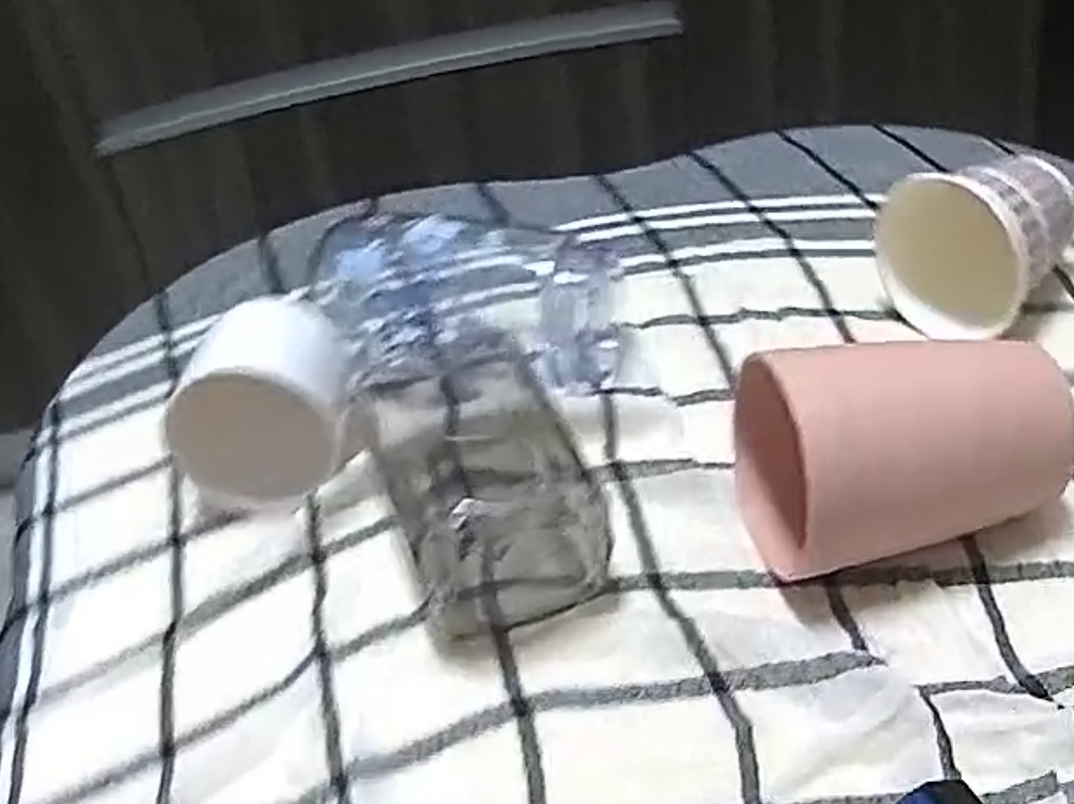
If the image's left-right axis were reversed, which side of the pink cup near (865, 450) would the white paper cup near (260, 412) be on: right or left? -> right
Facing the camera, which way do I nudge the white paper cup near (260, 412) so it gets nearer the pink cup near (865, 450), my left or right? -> left
